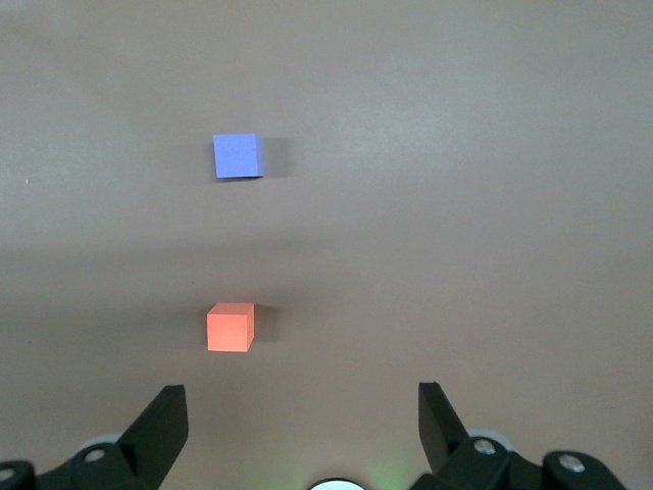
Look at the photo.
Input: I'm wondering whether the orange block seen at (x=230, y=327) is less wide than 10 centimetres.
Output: Yes.
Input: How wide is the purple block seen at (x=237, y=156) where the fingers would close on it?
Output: Probably around 6.7 centimetres.
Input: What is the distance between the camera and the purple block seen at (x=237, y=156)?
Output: About 55.8 centimetres from the camera.
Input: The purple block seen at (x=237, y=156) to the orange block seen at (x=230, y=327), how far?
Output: Best guess: 25.5 centimetres.
